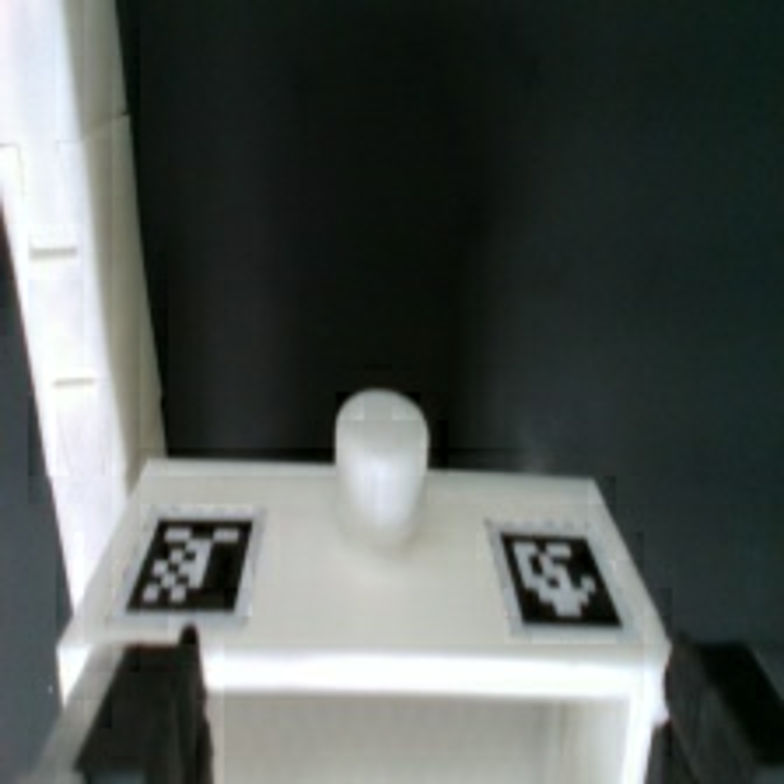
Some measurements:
Query: Planning a pinch grasp: is the rounded knob narrower than the 4 centimeters finger gap? Answer yes or no.
Result: yes
